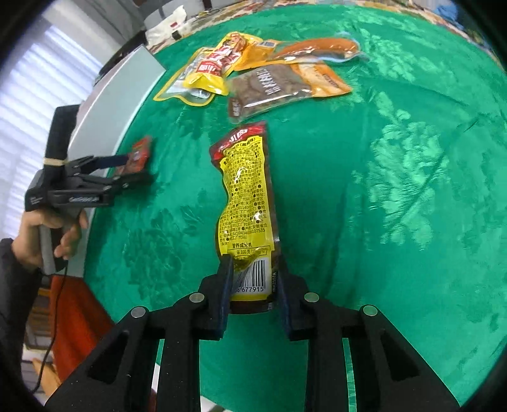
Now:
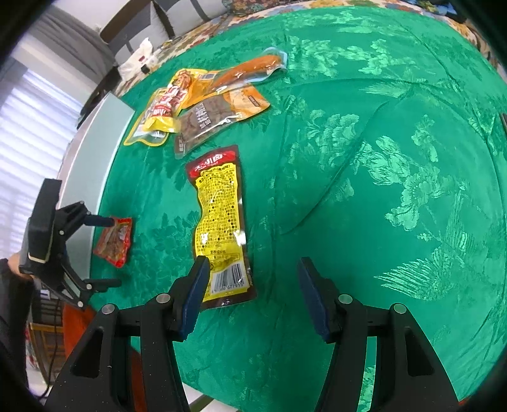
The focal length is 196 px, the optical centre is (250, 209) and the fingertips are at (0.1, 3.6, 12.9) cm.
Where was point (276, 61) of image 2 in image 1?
[354, 47]
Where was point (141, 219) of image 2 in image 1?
[167, 191]
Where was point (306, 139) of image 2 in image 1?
[393, 138]
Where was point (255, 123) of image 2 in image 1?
[334, 104]
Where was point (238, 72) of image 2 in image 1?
[310, 46]
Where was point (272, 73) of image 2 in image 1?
[351, 58]
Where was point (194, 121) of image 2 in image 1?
[257, 85]
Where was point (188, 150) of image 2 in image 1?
[246, 116]
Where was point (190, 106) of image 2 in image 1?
[246, 70]
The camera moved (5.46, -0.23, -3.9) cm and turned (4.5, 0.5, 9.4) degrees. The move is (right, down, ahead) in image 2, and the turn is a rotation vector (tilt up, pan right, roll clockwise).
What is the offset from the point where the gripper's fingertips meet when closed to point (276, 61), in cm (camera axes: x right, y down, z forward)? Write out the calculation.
In image 1: (354, 47)
Lens distortion: too large to triangulate
Estimated depth: about 19.6 cm
Right of the camera: about 3.3 cm
Down from the camera: about -19.1 cm
From the fingertips = (right, down, depth) - fingertips = (3.3, -19.1, 19.6) - (0.1, 3.6, 12.9) = (3.2, -22.7, 6.7) cm
If I closed now, would that point be between the fingertips? no
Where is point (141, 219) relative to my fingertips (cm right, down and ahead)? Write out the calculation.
In image 1: (167, 191)
Lens distortion: too large to triangulate
Estimated depth: about 23.7 cm
Right of the camera: about -14.9 cm
Down from the camera: about 1.3 cm
From the fingertips = (right, down, depth) - fingertips = (-14.9, 1.3, 23.7) - (0.1, 3.6, 12.9) = (-15.0, -2.3, 10.8) cm
If I closed now, would that point be between the fingertips? no
